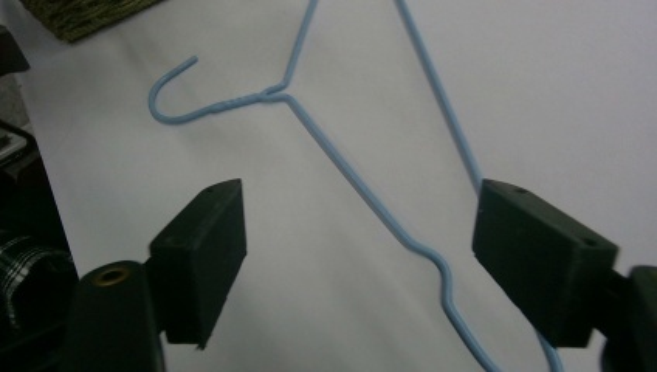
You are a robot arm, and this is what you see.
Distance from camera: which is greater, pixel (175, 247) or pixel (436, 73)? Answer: pixel (436, 73)
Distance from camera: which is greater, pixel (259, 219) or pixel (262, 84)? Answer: pixel (262, 84)
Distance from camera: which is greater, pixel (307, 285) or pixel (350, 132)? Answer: pixel (350, 132)
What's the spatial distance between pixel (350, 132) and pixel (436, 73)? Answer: 2.9 in
